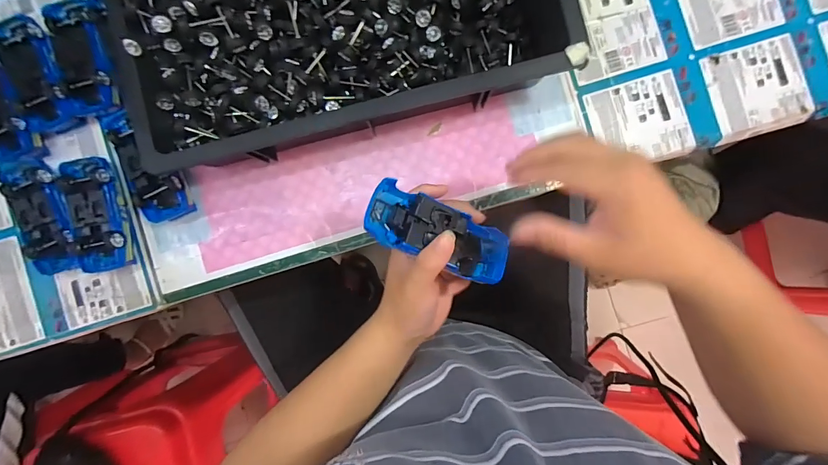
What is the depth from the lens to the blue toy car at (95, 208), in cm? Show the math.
Opposite edges: (79, 158), (109, 271)
True size across the view ≈ 13.7 cm
Size in pixels = sqrt((109 - 79)^2 + (271 - 158)^2) = 117 px
Focal length ≈ 370 px
Distance = focal length * true size / size in pixels = 370 * 13.7 / 117 = 43.3 cm
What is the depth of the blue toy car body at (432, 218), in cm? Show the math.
Opposite edges: (368, 202), (505, 269)
True size across the view ≈ 13.3 cm
Size in pixels = sqrt((505 - 368)^2 + (269 - 202)^2) = 153 px
Distance = focal length * true size / size in pixels = 370 * 13.3 / 153 = 32.2 cm
